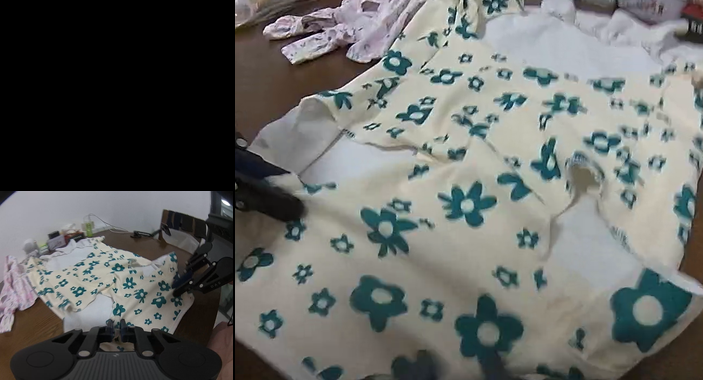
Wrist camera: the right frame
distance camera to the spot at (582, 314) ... 0.157 m.
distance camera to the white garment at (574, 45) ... 0.399 m.
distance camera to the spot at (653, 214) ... 0.215 m.
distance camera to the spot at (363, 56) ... 0.398 m.
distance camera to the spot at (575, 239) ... 0.191 m.
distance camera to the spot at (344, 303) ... 0.172 m.
